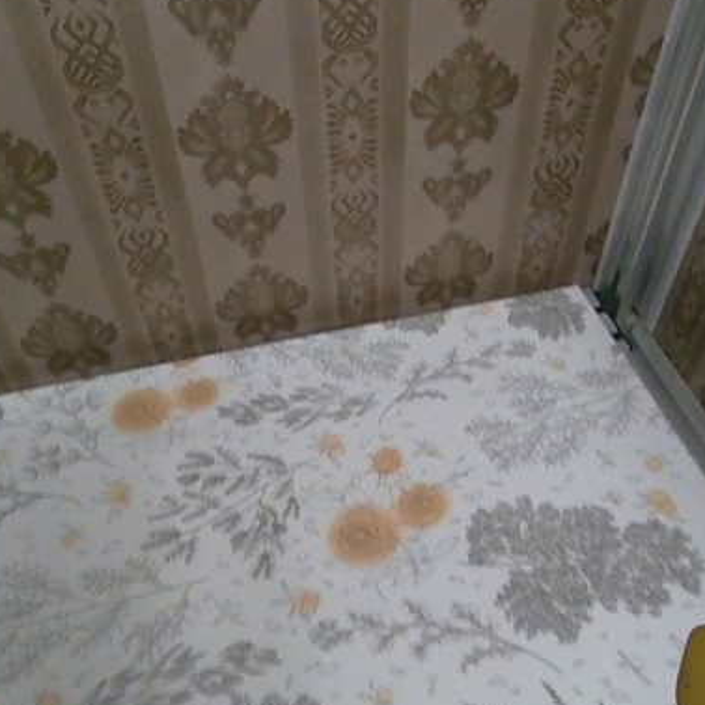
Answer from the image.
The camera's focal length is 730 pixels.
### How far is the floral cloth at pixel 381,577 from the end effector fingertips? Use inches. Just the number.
13.1

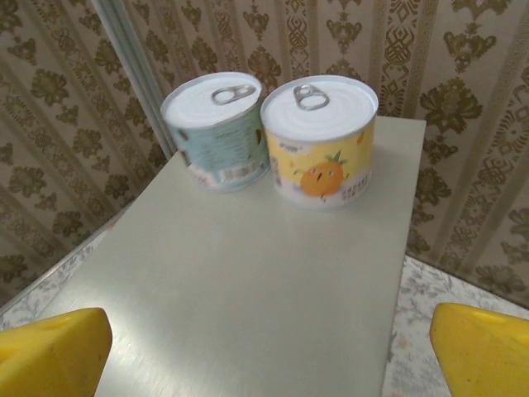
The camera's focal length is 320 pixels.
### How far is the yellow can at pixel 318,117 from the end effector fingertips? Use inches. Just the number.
5.6

